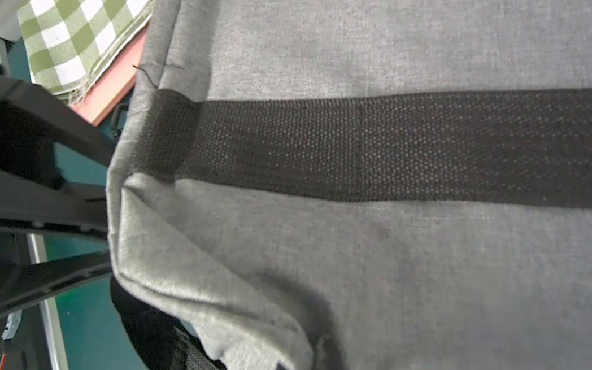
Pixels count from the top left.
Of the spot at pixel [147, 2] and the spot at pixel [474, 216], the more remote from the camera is the spot at pixel [147, 2].
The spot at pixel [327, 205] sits 12.9 centimetres from the camera.
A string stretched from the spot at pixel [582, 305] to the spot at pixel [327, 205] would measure 7.3 centimetres.
